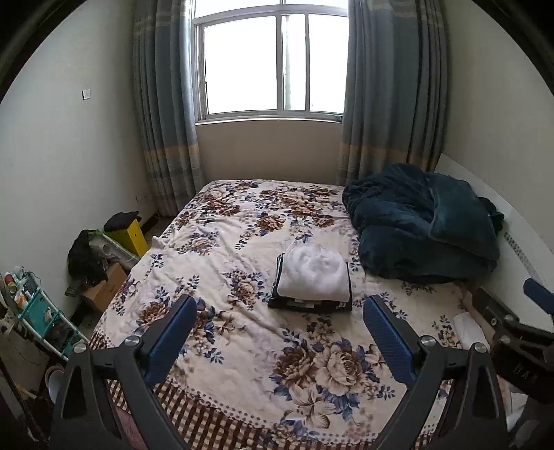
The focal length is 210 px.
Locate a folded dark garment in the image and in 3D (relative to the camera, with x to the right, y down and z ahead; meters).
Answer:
(310, 305), at (0.121, 0.252, 0.722)

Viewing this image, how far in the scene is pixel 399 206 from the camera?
902 millimetres

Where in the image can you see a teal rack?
(38, 312)

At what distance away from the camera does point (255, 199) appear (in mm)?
1419

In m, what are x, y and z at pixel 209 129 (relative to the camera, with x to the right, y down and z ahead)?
(-0.638, -0.997, 1.759)

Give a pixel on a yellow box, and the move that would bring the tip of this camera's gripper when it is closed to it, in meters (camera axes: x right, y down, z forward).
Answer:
[130, 234], offset (-1.219, -0.039, 1.328)

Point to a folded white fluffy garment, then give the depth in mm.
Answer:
(314,273), 782 mm

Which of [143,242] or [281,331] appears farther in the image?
[143,242]

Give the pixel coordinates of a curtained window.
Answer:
(270, 62)

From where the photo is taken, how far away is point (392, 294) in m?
0.78

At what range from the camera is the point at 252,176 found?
1.97 metres

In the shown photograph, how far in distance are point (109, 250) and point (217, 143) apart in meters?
1.34

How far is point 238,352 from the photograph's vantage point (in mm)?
606

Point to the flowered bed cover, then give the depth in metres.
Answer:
(242,346), 0.624 metres

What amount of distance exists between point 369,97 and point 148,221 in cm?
263.1

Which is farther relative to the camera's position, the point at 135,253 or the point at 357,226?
the point at 135,253

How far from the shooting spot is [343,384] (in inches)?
19.75

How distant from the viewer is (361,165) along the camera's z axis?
62.24 inches

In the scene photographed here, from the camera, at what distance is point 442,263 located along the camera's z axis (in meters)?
0.70

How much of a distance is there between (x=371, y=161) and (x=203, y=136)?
1564 millimetres

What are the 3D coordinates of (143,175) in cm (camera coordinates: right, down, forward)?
(-151.5, -67.2, 199.5)

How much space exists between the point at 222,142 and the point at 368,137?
130.7 cm

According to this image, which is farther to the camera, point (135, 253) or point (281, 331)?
point (135, 253)
